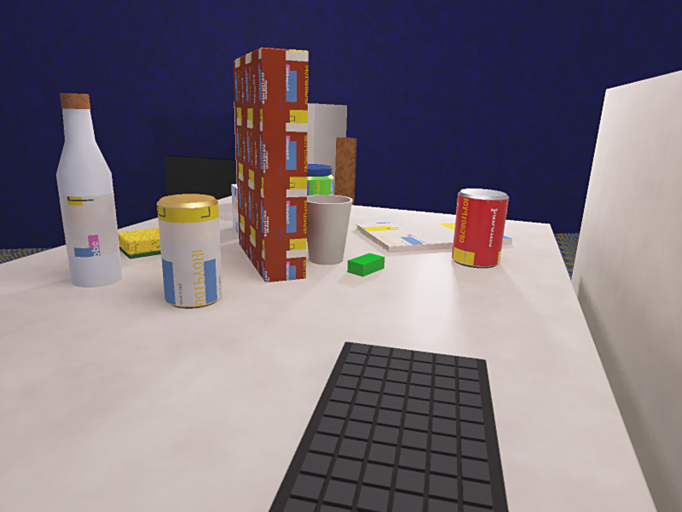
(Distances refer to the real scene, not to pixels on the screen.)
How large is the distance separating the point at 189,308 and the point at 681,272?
0.511 m

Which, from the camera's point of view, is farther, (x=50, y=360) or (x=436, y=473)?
(x=50, y=360)

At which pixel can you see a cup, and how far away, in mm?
(327,228), 692 mm

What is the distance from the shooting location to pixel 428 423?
0.337 m

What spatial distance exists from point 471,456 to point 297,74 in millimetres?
459

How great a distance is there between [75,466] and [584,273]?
0.900 meters

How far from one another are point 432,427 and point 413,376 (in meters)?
0.066

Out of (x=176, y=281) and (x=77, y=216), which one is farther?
(x=77, y=216)

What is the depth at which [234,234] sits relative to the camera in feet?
2.855

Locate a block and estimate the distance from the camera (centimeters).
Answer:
[366,264], 67.0 centimeters

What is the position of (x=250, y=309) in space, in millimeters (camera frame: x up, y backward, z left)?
(-61, -551, 105)

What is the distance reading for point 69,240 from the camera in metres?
0.585

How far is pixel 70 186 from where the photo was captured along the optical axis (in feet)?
1.844

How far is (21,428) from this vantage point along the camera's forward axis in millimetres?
340

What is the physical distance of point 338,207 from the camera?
68.3 centimetres

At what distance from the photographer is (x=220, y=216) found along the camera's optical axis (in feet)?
3.301

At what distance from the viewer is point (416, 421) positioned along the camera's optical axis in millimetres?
335

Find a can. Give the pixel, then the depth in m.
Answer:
(190, 250), 0.524 m

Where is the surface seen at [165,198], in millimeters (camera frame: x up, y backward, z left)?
(64, -536, 196)

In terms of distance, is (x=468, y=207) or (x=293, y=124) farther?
(x=468, y=207)
